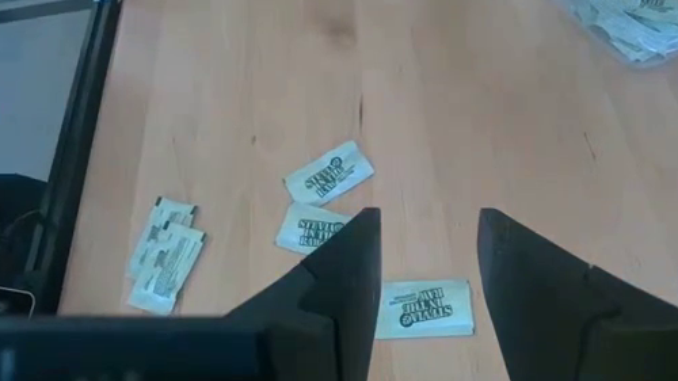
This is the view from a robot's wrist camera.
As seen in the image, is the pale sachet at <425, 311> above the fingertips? No
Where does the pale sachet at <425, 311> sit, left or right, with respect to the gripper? Right
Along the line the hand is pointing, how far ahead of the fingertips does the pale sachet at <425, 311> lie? 137 mm
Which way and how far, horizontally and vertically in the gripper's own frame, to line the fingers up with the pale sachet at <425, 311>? Right by 19 mm; down by 135 mm
